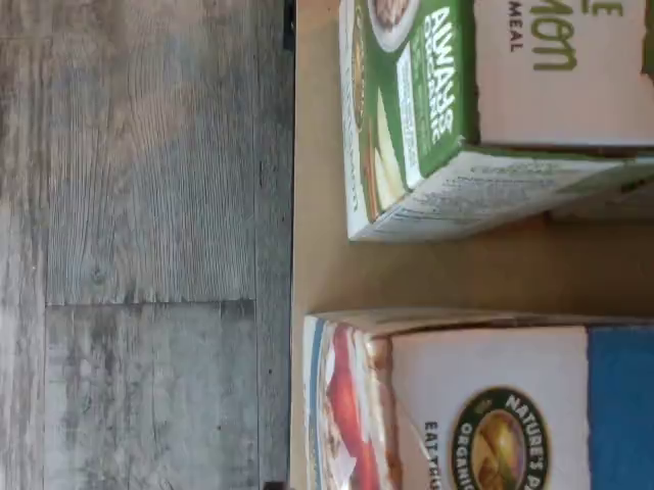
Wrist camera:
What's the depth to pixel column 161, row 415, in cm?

39.2

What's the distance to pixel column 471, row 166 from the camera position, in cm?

14.4

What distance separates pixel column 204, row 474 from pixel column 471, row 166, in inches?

12.4

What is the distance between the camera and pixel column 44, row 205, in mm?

401

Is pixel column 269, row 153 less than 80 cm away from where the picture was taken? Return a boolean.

true

